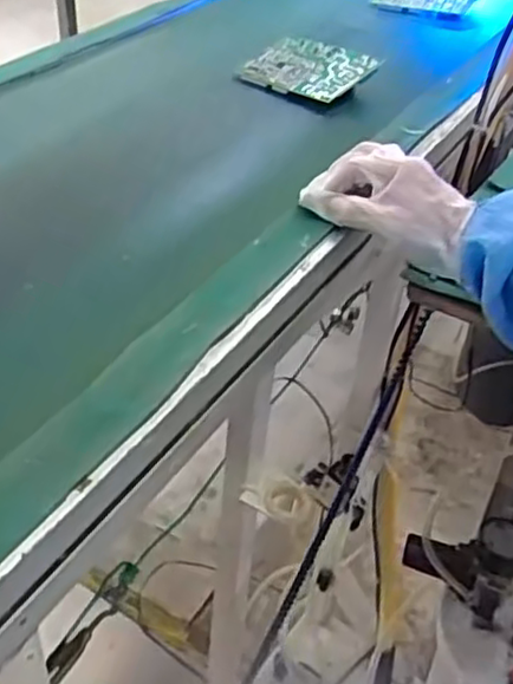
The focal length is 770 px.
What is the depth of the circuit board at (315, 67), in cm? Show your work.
Endpoints: (236, 75), (378, 62)
Physical span ≈ 15.7 cm
Span in pixels = √((378 - 236)² + (75 - 62)²) = 143 px
Depth = focal length × physical span / span in pixels = 770 × 15.7 / 143 = 84.5 cm
